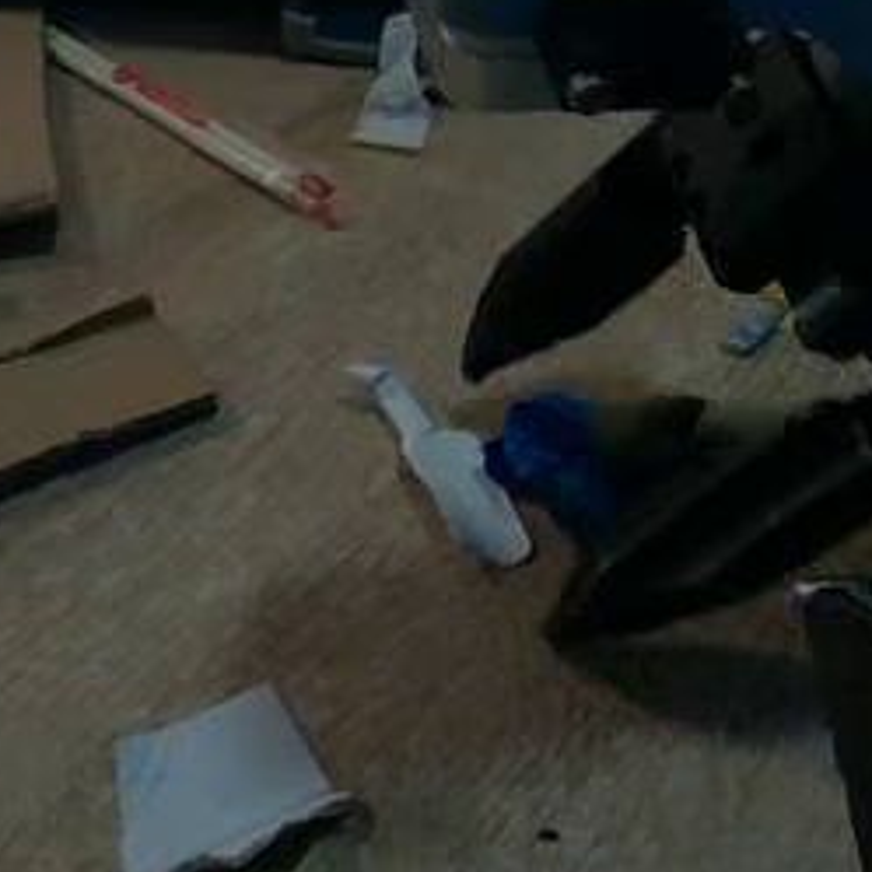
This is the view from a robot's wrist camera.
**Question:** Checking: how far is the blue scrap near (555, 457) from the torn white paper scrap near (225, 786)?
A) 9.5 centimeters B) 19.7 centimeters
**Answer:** A

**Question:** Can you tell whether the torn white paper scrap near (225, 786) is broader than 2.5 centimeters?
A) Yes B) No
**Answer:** A

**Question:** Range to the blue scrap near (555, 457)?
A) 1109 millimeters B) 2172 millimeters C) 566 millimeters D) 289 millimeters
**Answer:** D

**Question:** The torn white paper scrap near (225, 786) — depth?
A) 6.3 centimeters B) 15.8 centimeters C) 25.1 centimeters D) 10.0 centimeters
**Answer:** C

